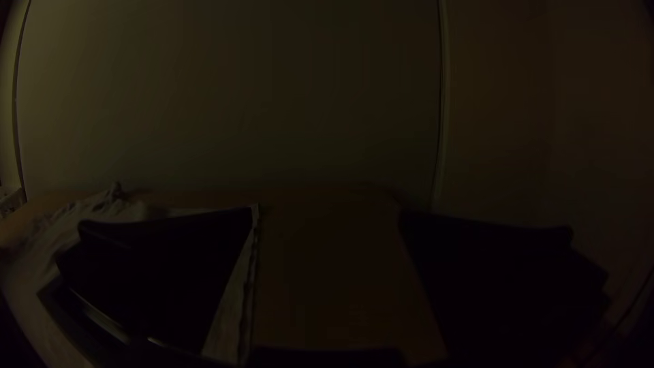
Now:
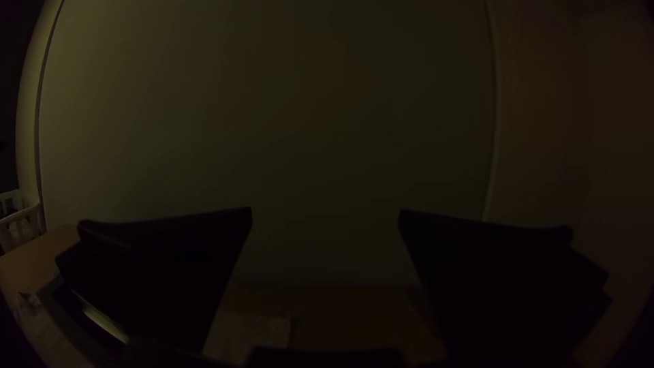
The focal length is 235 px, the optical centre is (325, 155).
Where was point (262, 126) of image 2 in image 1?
[226, 37]
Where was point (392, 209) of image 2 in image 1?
[349, 102]
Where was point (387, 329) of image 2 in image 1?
[360, 210]
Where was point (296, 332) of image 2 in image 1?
[266, 218]
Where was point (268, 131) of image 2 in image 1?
[230, 40]
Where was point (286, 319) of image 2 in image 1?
[256, 210]
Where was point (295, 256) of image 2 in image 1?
[261, 156]
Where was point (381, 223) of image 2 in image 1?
[341, 115]
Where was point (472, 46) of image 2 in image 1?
out of view
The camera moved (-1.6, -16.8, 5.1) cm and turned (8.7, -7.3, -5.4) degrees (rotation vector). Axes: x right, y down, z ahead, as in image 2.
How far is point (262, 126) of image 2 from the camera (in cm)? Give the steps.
Match in image 1: (226, 37)
Lens distortion: too large to triangulate
Depth ≈ 50.1 cm
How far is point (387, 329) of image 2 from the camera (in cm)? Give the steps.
Match in image 1: (360, 210)
Lens distortion: too large to triangulate
Depth ≈ 36.3 cm
